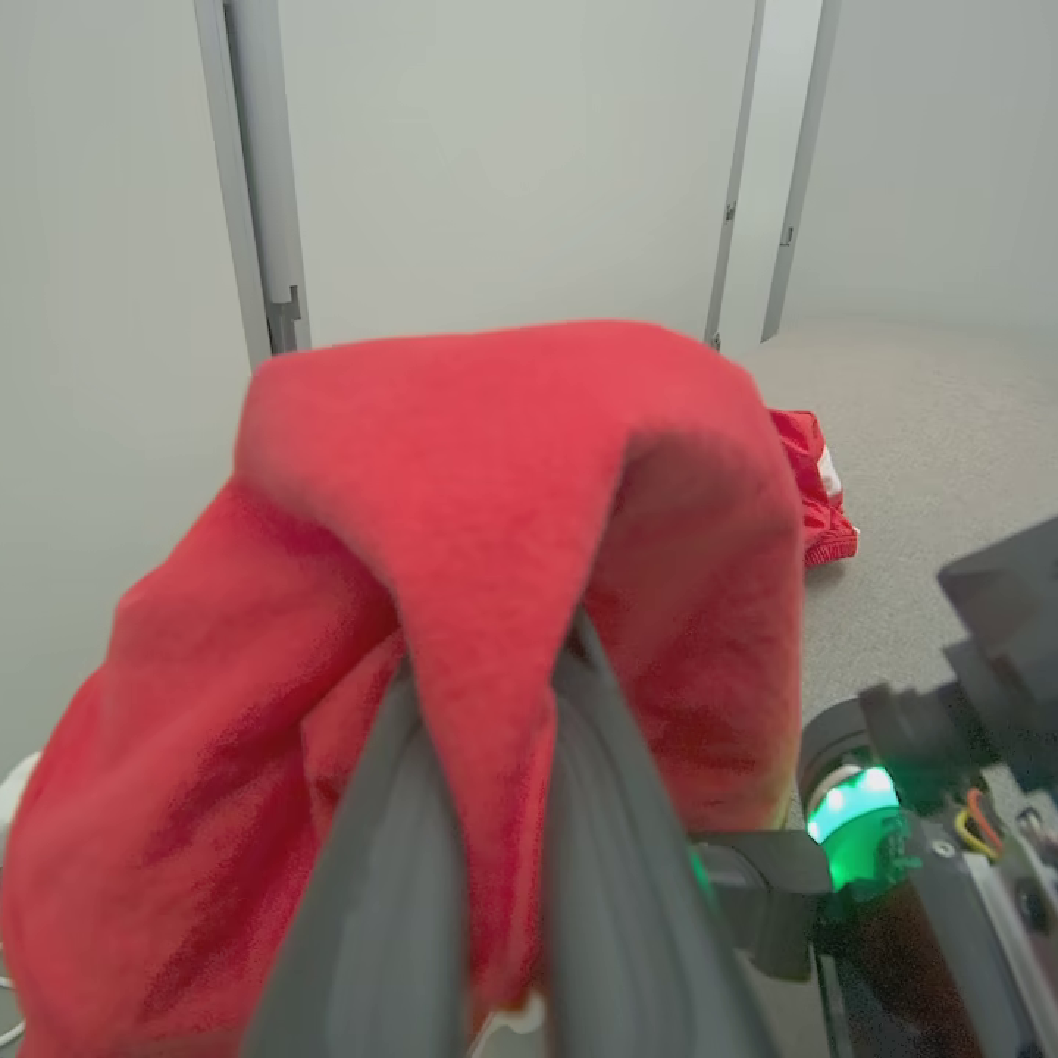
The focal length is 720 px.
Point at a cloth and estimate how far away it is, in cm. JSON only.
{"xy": [830, 545], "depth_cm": 48.4}
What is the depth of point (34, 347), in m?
0.538
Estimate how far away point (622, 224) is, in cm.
116.2
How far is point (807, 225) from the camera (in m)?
1.447
